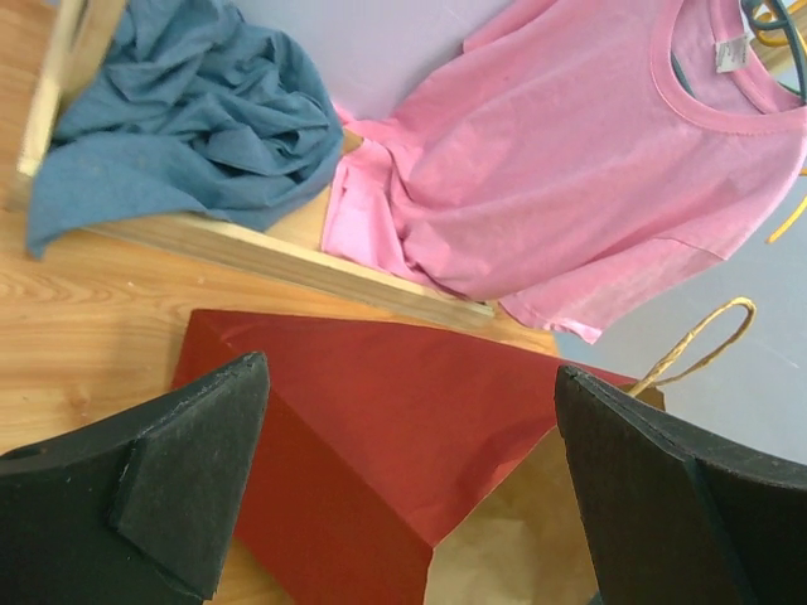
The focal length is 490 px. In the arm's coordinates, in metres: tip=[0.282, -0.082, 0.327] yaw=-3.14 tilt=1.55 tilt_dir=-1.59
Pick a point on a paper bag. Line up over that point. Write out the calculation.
Paper bag: at (396, 425)
Going straight down, the gripper lands at: (109, 541)
Error right in the picture ≈ 0.075 m
Error up in the picture ≈ 0.039 m
Picture right, in the arm's axes = (cos(yaw), sin(yaw)) = (cos(-3.14), sin(-3.14)) = (-1.000, -0.002)
Picture up, in the arm's axes = (-sin(yaw), cos(yaw)) = (0.002, -1.000)
Move = error right × picture right + error up × picture up = 0.075 × (-1.000, -0.002) + 0.039 × (0.002, -1.000) = (-0.075, -0.039) m
New position = tip + move = (0.282, -0.082) + (-0.075, -0.039) = (0.207, -0.121) m
Length of the move = √((-0.075)² + (-0.039)²) = 0.085 m
Lined up before the move (within 0.02 m)? 0.085 ≥ 0.02, so no
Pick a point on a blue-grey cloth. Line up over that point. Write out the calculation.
Blue-grey cloth: at (206, 116)
Going straight down, the gripper lands at: (109, 541)
Error right in the picture ≈ -0.070 m, after correcting for the viewing angle (in raw pixels, the point is right of the landing spot)
Error up in the picture ≈ 0.351 m
Picture right, in the arm's axes = (cos(yaw), sin(yaw)) = (cos(-3.14), sin(-3.14)) = (-1.000, -0.002)
Picture up, in the arm's axes = (-sin(yaw), cos(yaw)) = (0.002, -1.000)
Move = error right × picture right + error up × picture up = -0.070 × (-1.000, -0.002) + 0.351 × (0.002, -1.000) = (0.071, -0.351) m
New position = tip + move = (0.282, -0.082) + (0.071, -0.351) = (0.353, -0.433) m
Length of the move = √(0.071² + (-0.351)²) = 0.358 m
Lined up before the move (within 0.02 m)? 0.358 ≥ 0.02, so no
